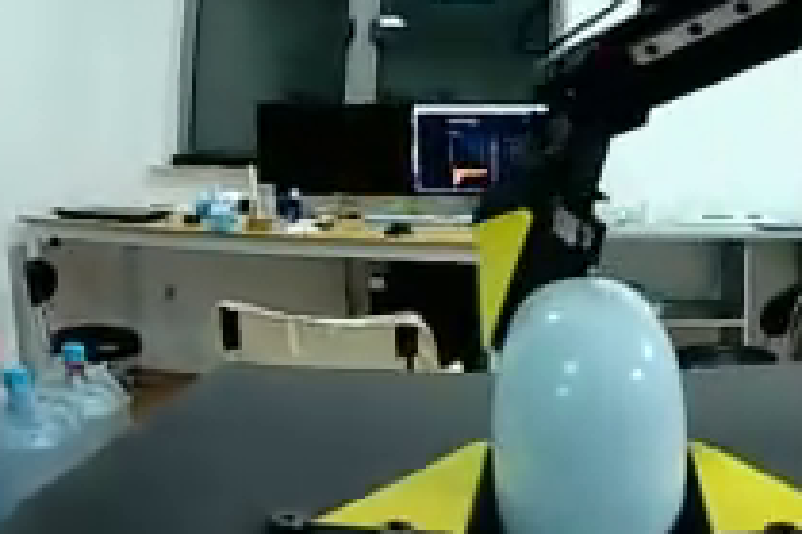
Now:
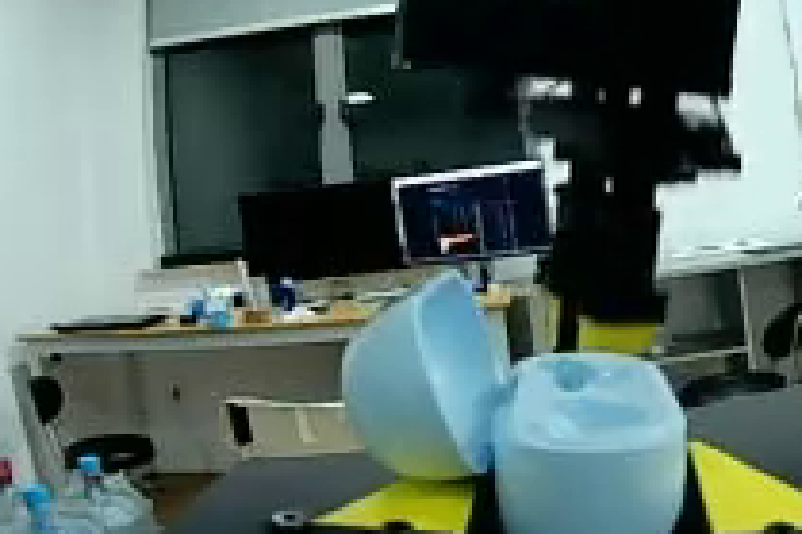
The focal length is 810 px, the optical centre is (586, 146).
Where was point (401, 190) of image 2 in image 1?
[420, 117]
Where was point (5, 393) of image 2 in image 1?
[0, 271]
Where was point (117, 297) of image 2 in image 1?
[123, 188]
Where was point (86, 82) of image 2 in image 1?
out of view
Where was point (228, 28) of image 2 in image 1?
out of view
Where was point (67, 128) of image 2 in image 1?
[95, 16]
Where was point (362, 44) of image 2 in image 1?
out of view
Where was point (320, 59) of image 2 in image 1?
out of view
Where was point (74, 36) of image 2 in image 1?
out of view
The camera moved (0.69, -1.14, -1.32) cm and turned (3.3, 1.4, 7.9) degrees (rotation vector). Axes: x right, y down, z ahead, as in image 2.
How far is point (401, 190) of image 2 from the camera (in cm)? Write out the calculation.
Same point in image 1: (420, 117)
Lens distortion: small
With the camera's turn undone = (420, 117) rotated by (-3.3, -1.4, -7.9) degrees = (400, 188)
Parallax in y = 188 - 190 = -2 px, too small to triangulate
Depth ≈ 276.5 cm
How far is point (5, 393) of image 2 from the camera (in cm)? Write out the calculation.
Same point in image 1: (0, 271)
Lens distortion: too large to triangulate
Depth ≈ 202.8 cm
